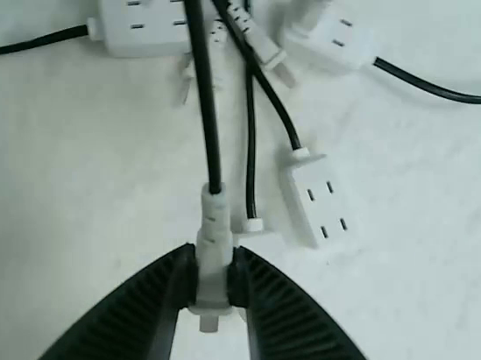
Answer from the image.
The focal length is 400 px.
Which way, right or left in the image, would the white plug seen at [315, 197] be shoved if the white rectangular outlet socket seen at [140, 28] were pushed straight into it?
right
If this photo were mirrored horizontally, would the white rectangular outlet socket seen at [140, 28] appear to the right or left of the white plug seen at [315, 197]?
right
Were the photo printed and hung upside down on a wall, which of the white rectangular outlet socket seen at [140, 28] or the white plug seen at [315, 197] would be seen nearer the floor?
the white rectangular outlet socket
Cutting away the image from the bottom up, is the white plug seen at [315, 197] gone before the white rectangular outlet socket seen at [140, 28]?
yes
